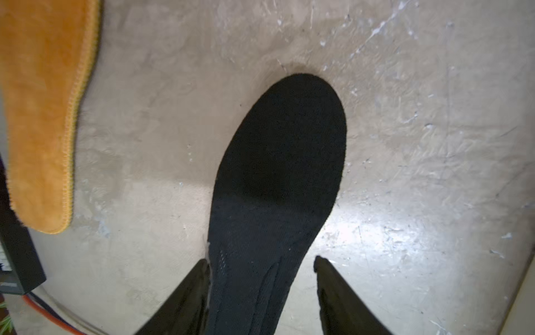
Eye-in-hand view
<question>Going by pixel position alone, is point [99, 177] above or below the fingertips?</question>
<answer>Above</answer>
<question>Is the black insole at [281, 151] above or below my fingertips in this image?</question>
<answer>Above</answer>
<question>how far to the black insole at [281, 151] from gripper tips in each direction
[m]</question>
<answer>Right by 0.010 m / up by 0.040 m / forward by 0.050 m</answer>
